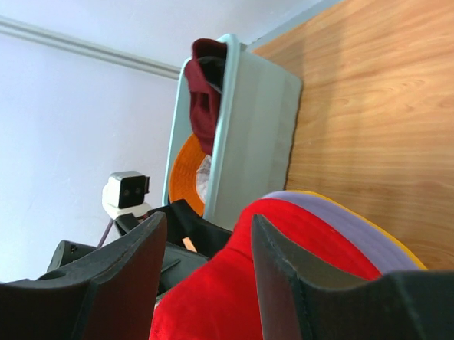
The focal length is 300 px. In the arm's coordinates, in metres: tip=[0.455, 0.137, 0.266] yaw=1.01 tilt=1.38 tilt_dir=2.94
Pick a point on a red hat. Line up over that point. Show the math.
Red hat: at (202, 76)
Spot straight below the gripper: (375, 234)
Error right in the image ≈ -0.170 m
Error up in the image ≈ 0.219 m
Image right, in the arm's axes = (cos(yaw), sin(yaw)) = (cos(1.01), sin(1.01)) = (0.532, 0.847)
Image up, in the arm's axes = (-sin(yaw), cos(yaw)) = (-0.847, 0.532)
Move = error right × image right + error up × image up = -0.170 × (0.532, 0.847) + 0.219 × (-0.847, 0.532) = (-0.276, -0.027) m
Target = tip + move = (0.455, 0.137) + (-0.276, -0.027) = (0.179, 0.110) m
Length of the move = √((-0.276)² + (-0.027)²) = 0.277 m
Already lined up (within 0.02 m)? 0.277 ≥ 0.02, so no
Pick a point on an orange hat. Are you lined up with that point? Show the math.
Orange hat: at (189, 158)
Spot straight below the gripper: (375, 234)
Error right in the image ≈ -0.377 m
Error up in the image ≈ 0.189 m
Image right, in the arm's axes = (cos(yaw), sin(yaw)) = (cos(1.01), sin(1.01)) = (0.532, 0.847)
Image up, in the arm's axes = (-sin(yaw), cos(yaw)) = (-0.847, 0.532)
Move = error right × image right + error up × image up = -0.377 × (0.532, 0.847) + 0.189 × (-0.847, 0.532) = (-0.361, -0.219) m
Target = tip + move = (0.455, 0.137) + (-0.361, -0.219) = (0.094, -0.082) m
Length of the move = √((-0.361)² + (-0.219)²) = 0.422 m
Lined up (within 0.02 m)? 0.422 ≥ 0.02, so no
